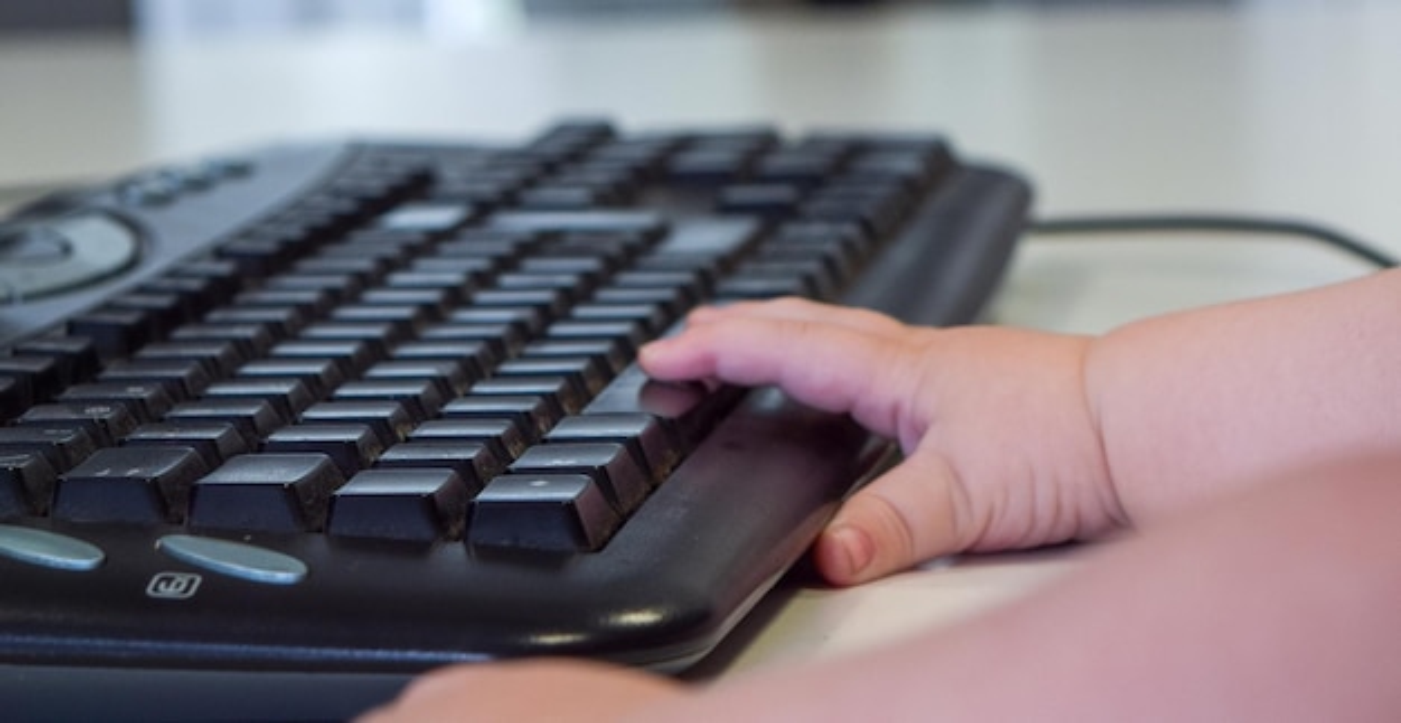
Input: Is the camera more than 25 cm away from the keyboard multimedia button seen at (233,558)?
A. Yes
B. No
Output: A
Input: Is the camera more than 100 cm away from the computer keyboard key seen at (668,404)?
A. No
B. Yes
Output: A
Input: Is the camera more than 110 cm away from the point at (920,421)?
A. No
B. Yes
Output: A
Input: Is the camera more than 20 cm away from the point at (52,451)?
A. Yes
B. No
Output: A
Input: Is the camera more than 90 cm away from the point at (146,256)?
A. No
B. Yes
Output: A
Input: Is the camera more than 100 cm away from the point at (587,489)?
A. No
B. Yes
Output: A
